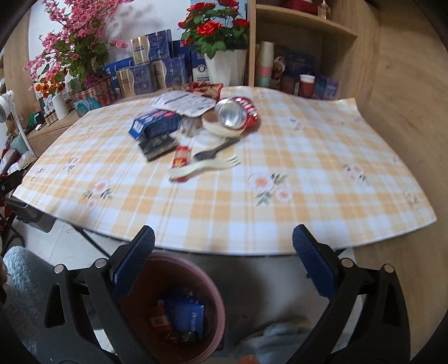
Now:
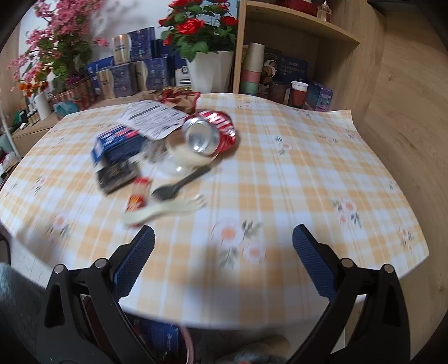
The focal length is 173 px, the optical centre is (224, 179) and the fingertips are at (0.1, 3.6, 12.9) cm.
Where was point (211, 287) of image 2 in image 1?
[252, 221]
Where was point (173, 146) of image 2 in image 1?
[208, 121]
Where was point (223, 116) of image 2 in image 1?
[245, 100]
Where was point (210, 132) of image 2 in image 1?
[239, 110]
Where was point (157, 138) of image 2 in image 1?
[194, 115]
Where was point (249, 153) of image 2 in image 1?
[270, 129]
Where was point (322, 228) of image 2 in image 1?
[336, 181]
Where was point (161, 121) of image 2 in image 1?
[194, 105]
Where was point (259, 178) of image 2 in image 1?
[280, 146]
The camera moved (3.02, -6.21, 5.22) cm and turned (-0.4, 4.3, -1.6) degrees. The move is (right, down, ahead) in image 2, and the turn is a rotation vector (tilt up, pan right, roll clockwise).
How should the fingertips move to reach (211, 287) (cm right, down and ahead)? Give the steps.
In image 1: (252, 221)
Lens distortion: too large to triangulate
Estimated depth ~ 15.2 cm
Right of the camera ~ -1.3 cm
Down from the camera ~ 11.2 cm
Offset = (right, down, depth) - fingertips = (-1.3, 11.2, 15.2) - (0.1, 3.6, 12.9) = (-1.4, 7.6, 2.3) cm
If I closed now, would that point be between the fingertips? no
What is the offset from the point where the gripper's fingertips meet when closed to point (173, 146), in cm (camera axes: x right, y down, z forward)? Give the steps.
In image 1: (208, 121)
Lens distortion: small
Corrected for the turn = (208, 121) rotated by (0.4, -4.3, 1.6) degrees = (196, 118)
Shift in y = 118 - 146 = -28 px
Pixels from centre = 118 - 179 = -61 px
Depth = (focal length * move down - pixels from centre * move ahead) / shift = (173 * (-6.21) - (-61) * 5.22) / (-28) = (-1074.33 - (-318.42)) / (-28) = -755.91 / (-28) = 27.0 cm
Right of the camera ~ -8.2 cm
Down from the camera ~ -5.4 cm
Offset = (right, down, depth) - fingertips = (-8.2, -5.4, 27.0) - (0.1, 3.6, 12.9) = (-8.3, -9.0, 14.1) cm
If I closed now, would that point be between the fingertips? no
